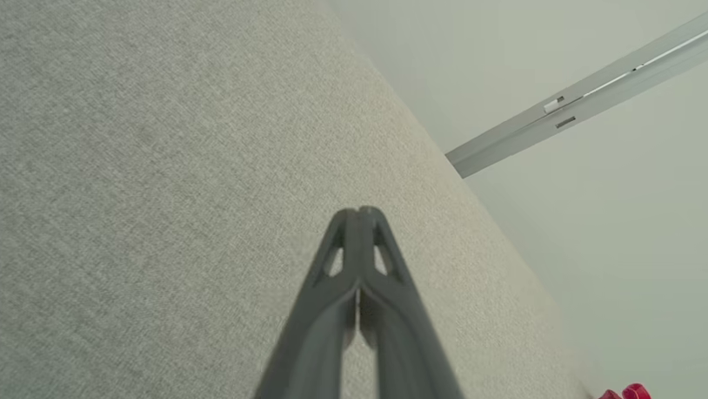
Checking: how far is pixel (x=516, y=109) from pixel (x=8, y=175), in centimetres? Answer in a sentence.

In the real scene, pixel (x=516, y=109) and pixel (x=8, y=175) are separated by 78.0 cm, point to point.

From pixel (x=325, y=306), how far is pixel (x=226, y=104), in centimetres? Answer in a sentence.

The segment joining pixel (x=325, y=306) and pixel (x=226, y=104) has a length of 20.4 cm.

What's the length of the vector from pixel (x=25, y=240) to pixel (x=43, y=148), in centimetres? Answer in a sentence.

From pixel (x=25, y=240) to pixel (x=43, y=148) it is 3.8 cm.

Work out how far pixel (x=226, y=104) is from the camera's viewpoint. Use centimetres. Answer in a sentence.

Seen from the camera, pixel (x=226, y=104) lies at a depth of 24.8 cm.

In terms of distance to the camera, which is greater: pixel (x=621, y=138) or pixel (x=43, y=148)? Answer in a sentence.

When pixel (x=621, y=138) and pixel (x=43, y=148) are compared by camera distance, the farther is pixel (x=621, y=138).

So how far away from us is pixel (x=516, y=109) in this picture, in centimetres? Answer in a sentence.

Pixel (x=516, y=109) lies at roughly 78.5 cm from the camera.

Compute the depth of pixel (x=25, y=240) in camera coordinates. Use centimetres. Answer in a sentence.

From the lens, pixel (x=25, y=240) is about 15.0 cm away.

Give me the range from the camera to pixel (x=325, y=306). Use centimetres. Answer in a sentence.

Seen from the camera, pixel (x=325, y=306) lies at a depth of 7.1 cm.

